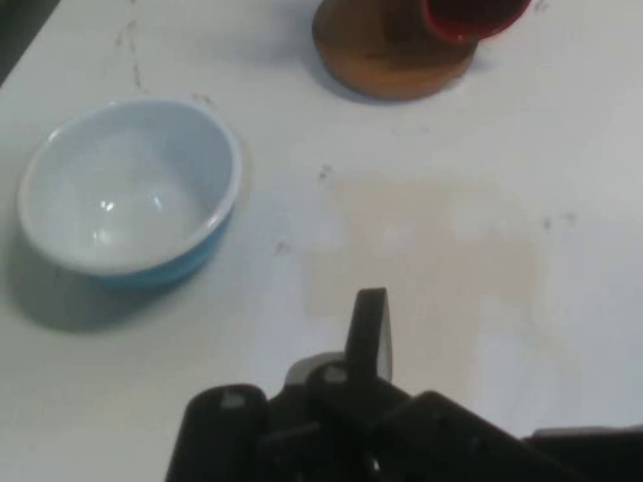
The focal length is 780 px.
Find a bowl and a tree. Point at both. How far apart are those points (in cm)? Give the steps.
Bowl: pixel (130, 190), depth: about 58.4 cm
Tree: pixel (394, 16), depth: about 66.5 cm
Gap across the image: about 24.1 cm
Depth gap = 66.5 - 58.4 = 8.1 cm
Distance = sqrt(gap across the image^2 + depth gap^2) = sqrt(24.1^2 + 8.1^2) = 25.4 cm
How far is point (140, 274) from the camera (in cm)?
50.0
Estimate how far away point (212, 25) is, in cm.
71.4
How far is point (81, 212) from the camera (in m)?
0.56
